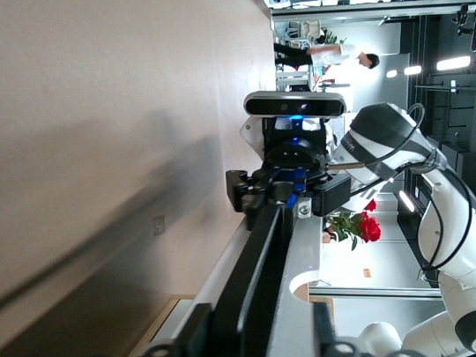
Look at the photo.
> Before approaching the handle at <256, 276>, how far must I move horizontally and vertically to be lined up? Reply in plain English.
Roughly 0.4 cm left and 1.8 cm up.
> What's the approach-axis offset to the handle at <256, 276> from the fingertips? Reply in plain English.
Estimated 1.2 cm.
